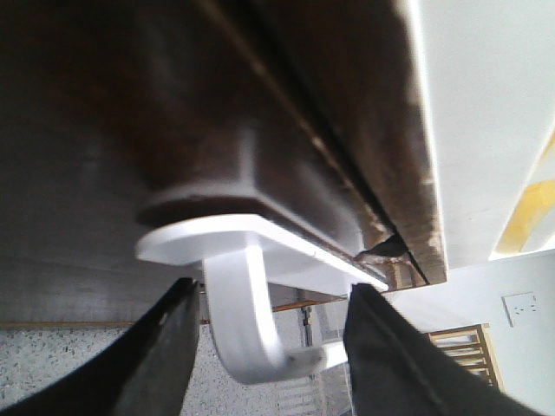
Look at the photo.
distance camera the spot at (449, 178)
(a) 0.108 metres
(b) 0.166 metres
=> (a)
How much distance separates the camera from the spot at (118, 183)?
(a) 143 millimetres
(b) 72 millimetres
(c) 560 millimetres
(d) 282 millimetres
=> (b)
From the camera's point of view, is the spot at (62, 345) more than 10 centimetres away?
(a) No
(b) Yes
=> (b)
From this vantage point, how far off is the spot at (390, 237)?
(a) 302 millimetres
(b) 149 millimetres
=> (b)
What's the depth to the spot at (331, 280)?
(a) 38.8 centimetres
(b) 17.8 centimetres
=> (b)
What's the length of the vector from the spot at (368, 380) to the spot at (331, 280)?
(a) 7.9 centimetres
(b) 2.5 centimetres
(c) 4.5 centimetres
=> (a)
